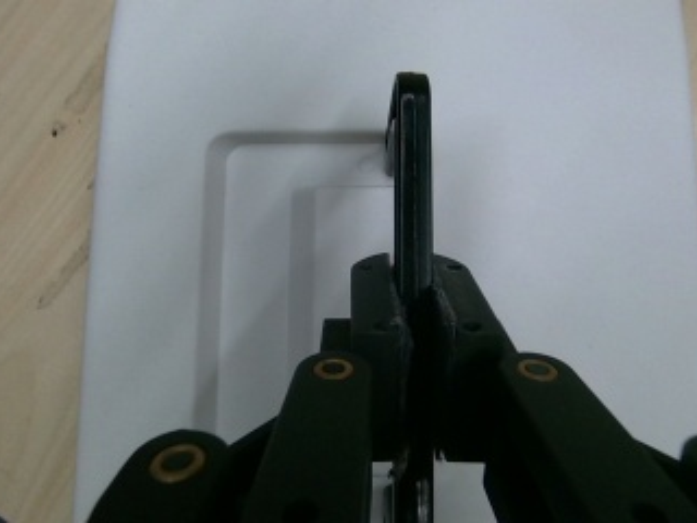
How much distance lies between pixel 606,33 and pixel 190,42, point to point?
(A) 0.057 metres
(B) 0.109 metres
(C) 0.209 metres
B

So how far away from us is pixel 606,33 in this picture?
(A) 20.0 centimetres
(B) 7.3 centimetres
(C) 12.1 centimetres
C

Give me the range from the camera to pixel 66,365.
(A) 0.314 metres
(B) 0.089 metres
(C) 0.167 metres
C

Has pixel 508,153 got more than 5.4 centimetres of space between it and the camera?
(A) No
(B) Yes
B

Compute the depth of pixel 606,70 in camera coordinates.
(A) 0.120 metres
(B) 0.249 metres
A

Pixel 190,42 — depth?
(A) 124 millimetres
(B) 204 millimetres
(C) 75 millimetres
A

